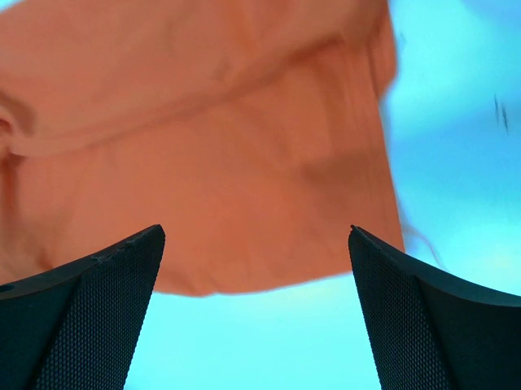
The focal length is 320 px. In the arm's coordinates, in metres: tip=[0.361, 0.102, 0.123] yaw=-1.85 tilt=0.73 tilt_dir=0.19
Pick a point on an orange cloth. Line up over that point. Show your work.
Orange cloth: pixel (217, 121)
Going straight down, the gripper lands at: (314, 187)
Error right in the picture: about -0.081 m
Error up in the picture: about 0.050 m
Picture right, in the arm's axes = (cos(yaw), sin(yaw)) = (cos(-1.85), sin(-1.85)) = (-0.276, -0.961)
Picture up, in the arm's axes = (-sin(yaw), cos(yaw)) = (0.961, -0.276)
Move = error right * picture right + error up * picture up = -0.081 * (-0.276, -0.961) + 0.050 * (0.961, -0.276) = (0.070, 0.064) m
New position = tip + move = (0.361, 0.102) + (0.070, 0.064) = (0.431, 0.166) m
Distance to move = sqrt(0.070^2 + 0.064^2) = 0.095 m
Lined up before moving (within 0.02 m)? 0.095 >= 0.02, so no
